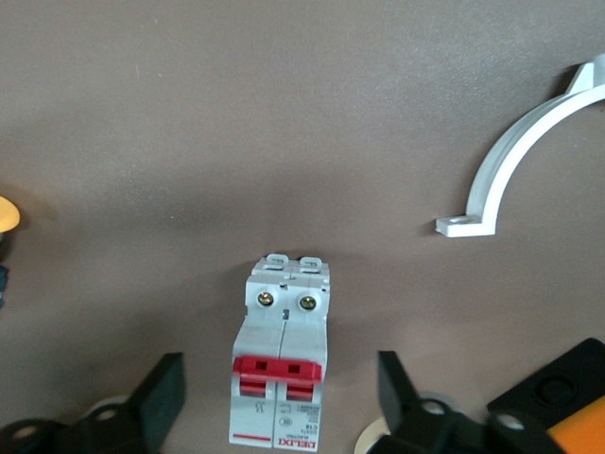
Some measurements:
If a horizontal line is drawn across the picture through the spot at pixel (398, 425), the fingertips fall above it.
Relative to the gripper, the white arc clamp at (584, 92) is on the right.
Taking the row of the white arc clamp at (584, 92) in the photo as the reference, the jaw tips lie below it.
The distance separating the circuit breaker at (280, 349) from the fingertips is 32 millimetres.
